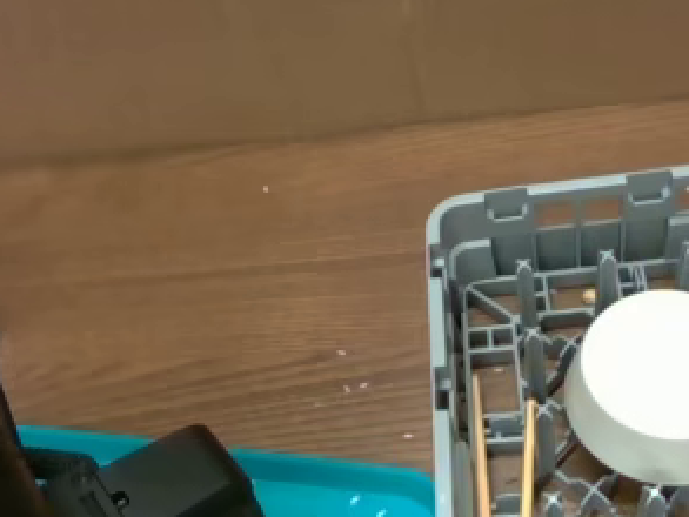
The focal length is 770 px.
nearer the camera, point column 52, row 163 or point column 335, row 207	point column 335, row 207
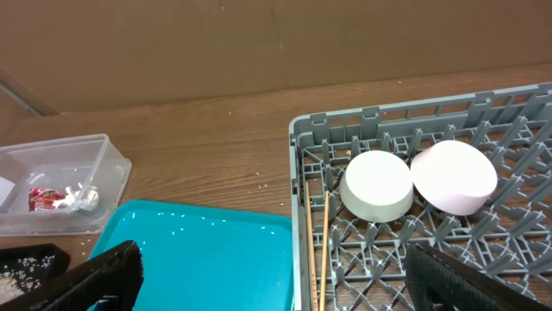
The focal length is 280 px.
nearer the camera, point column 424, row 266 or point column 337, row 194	point column 424, row 266
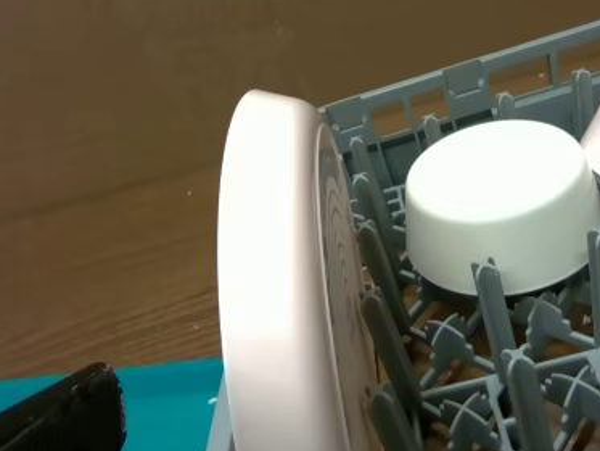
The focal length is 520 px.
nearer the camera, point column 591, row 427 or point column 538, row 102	point column 591, row 427
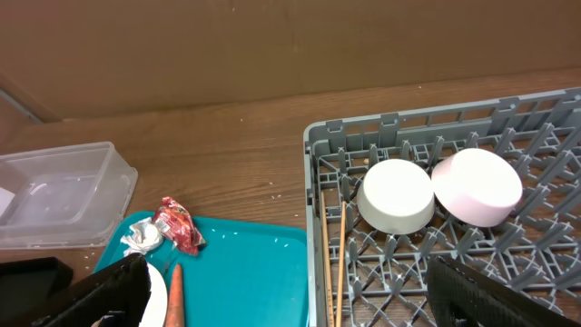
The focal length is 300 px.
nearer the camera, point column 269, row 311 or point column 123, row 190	point column 269, row 311
